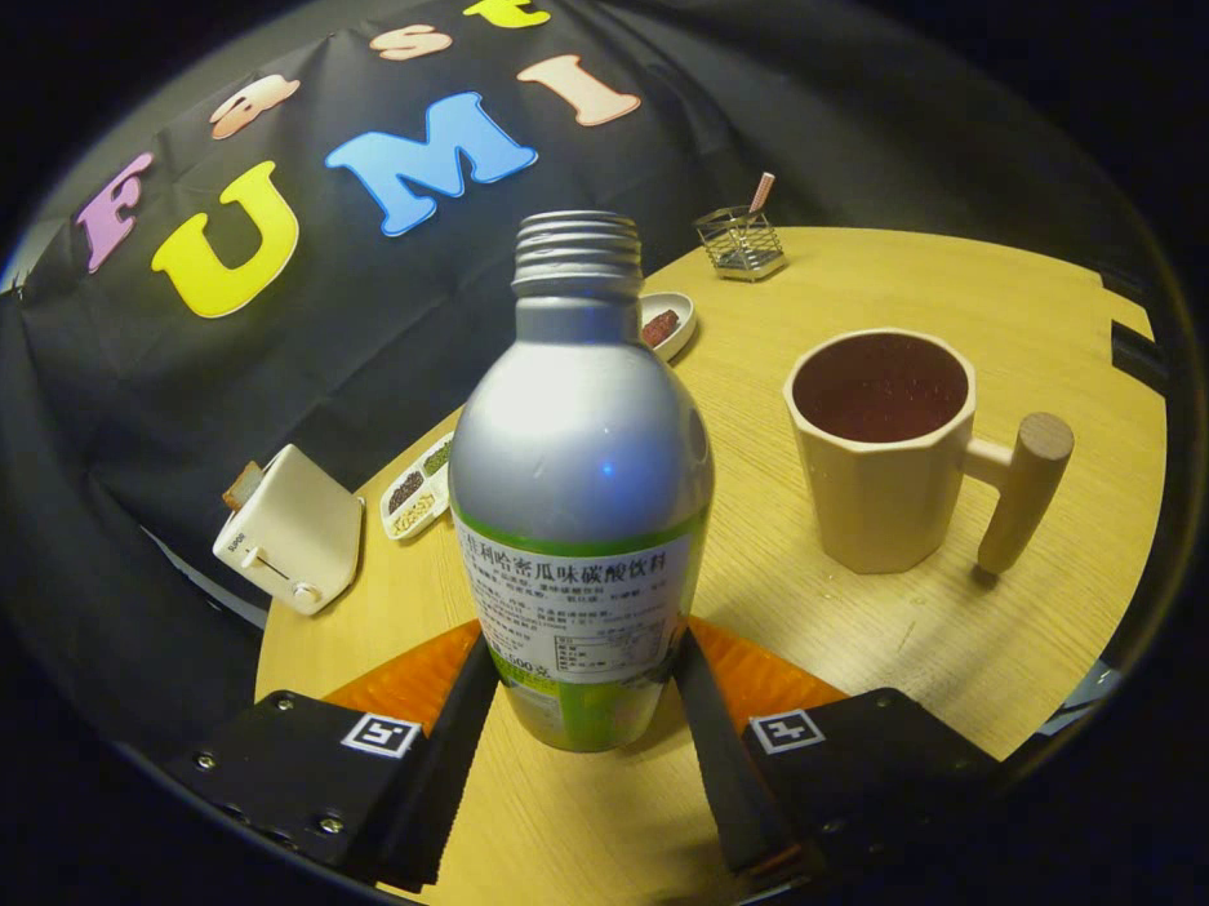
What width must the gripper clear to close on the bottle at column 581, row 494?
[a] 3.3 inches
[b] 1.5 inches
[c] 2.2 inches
[c]

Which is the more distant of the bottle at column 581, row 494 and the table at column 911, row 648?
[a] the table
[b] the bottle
[a]

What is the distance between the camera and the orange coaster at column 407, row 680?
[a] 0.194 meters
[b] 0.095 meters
[b]

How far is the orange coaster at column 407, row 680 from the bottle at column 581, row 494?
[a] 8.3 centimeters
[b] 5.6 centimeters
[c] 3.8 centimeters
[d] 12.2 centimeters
[a]

